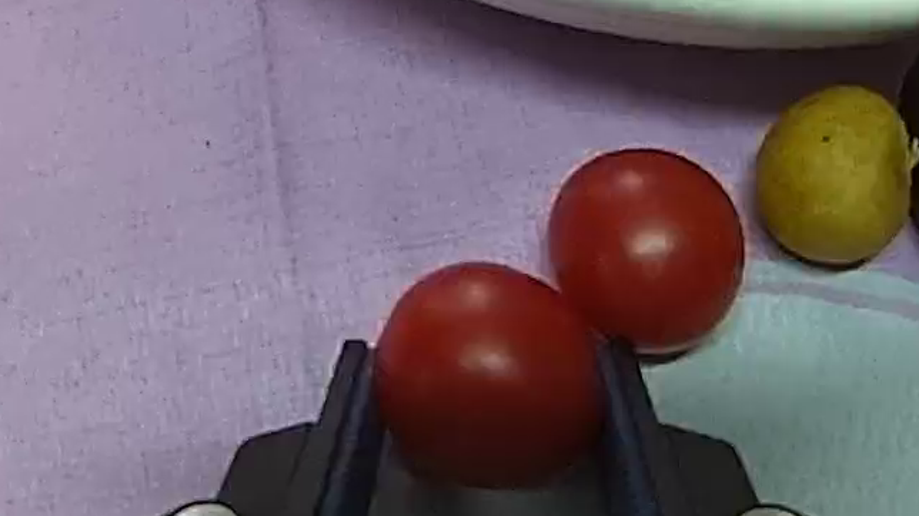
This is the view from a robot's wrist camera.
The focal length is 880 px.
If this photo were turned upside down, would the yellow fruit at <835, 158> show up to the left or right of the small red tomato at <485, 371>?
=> Left.
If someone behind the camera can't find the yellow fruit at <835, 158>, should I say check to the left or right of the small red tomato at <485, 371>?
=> Right.
